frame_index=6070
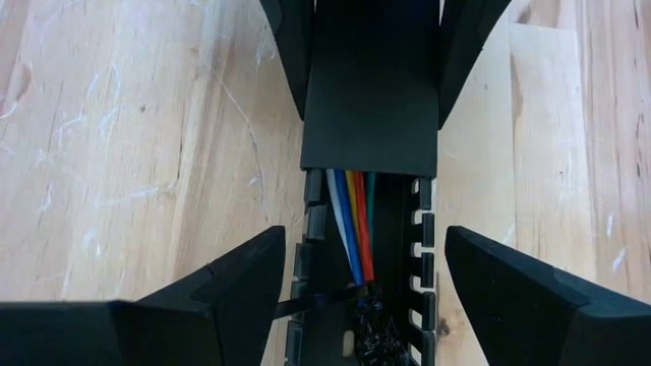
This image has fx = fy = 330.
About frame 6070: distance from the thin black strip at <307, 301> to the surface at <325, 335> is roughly 2.9 cm
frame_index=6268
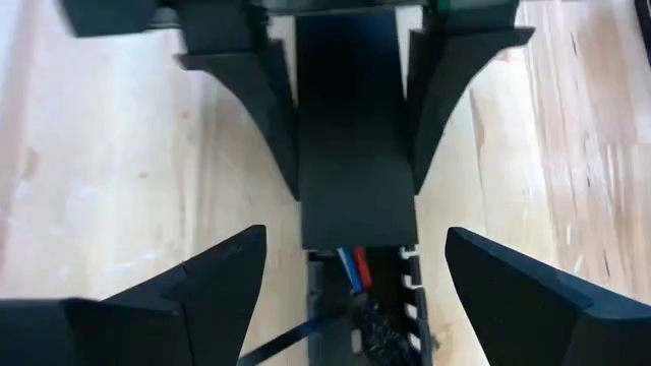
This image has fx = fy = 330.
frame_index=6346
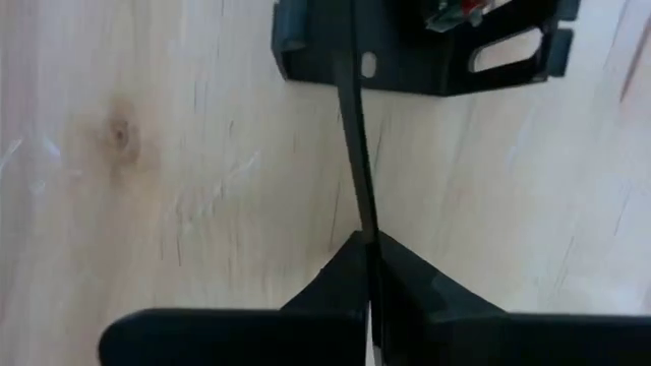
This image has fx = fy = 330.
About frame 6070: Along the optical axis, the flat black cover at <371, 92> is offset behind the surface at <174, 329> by 8.1 cm.
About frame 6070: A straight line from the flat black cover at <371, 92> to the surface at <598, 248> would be 16.0 cm long.
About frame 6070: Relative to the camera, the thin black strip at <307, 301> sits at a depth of 11.7 cm.
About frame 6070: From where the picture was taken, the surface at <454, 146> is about 18.2 cm away.
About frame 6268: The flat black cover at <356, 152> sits 14.4 cm from the camera.
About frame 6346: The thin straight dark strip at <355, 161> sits 9.8 cm from the camera.
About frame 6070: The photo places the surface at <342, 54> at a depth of 12.9 cm.
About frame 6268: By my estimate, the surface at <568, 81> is 22.0 cm from the camera.
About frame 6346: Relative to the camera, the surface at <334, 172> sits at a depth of 9.8 cm.
